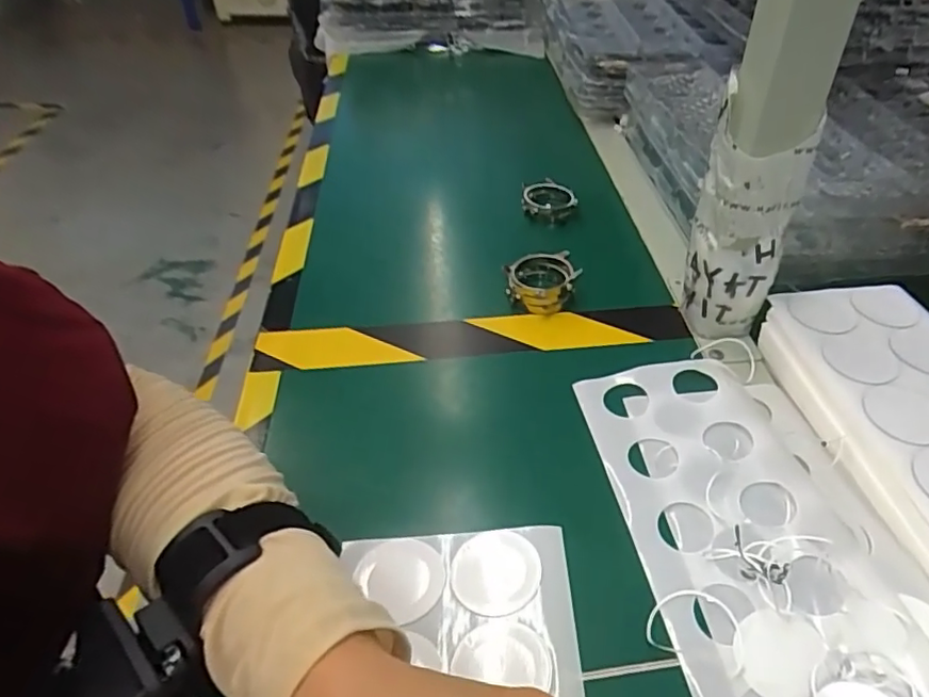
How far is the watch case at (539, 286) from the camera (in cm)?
46.5
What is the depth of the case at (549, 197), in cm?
56.6
